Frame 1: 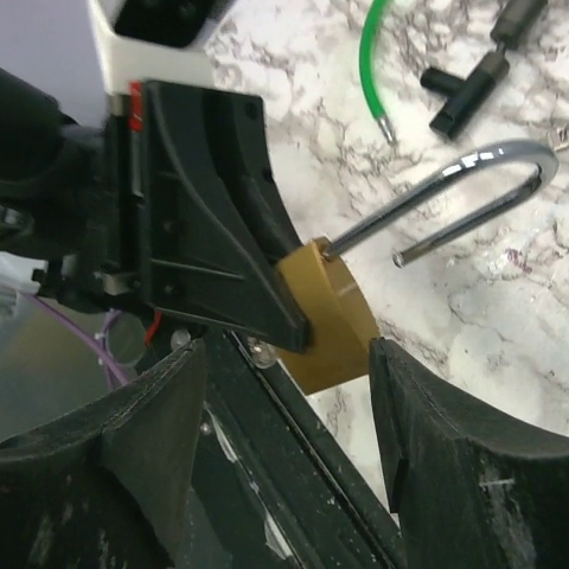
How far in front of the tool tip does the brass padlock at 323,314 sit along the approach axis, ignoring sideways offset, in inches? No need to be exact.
1 in in the pointing direction.
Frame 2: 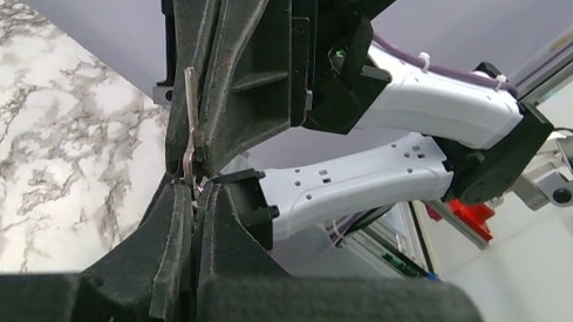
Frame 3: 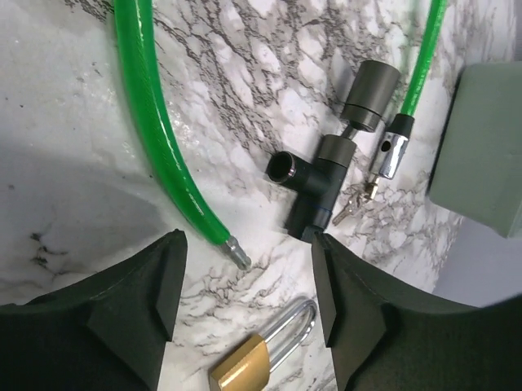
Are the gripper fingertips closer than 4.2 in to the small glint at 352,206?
no
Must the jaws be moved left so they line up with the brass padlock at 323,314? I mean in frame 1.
no
